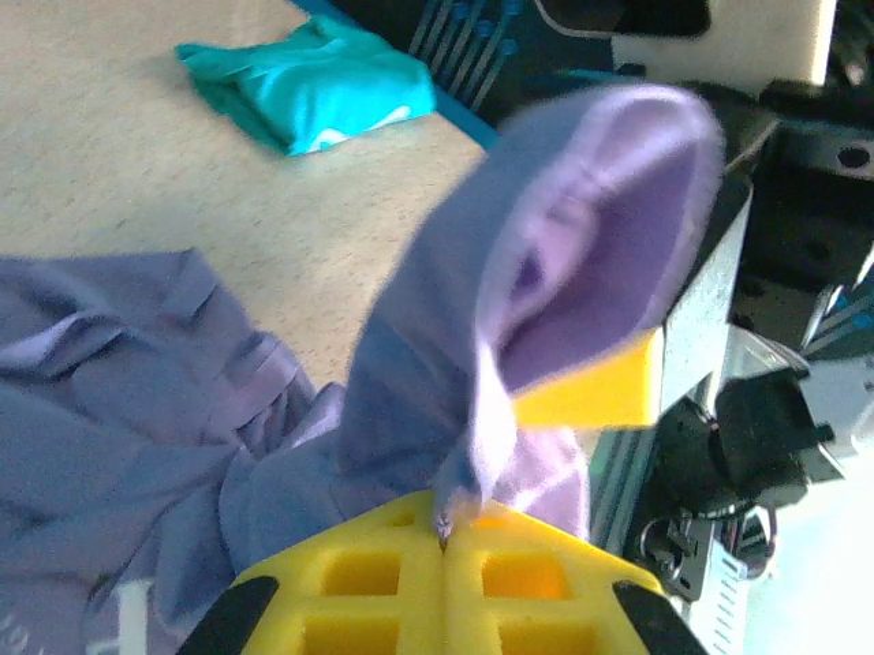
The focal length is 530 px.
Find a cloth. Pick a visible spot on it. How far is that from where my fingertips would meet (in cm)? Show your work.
Where the fingertips would meet: pixel (444, 521), depth ≈ 9.3 cm
Cloth: pixel (325, 85), depth ≈ 49.8 cm
Forward = object depth − fingertip depth = 49.8 − 9.3 = 40.5 cm
Right of the fingertips ≈ -10.6 cm
Down from the fingertips ≈ -26.2 cm
Straight-line distance = √(forward² + right² + down²) = √(40.5² + (-10.6)² + (-26.2)²) = 49.4 cm
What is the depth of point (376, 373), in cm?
10.2
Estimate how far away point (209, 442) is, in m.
0.301
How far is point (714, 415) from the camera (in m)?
0.449
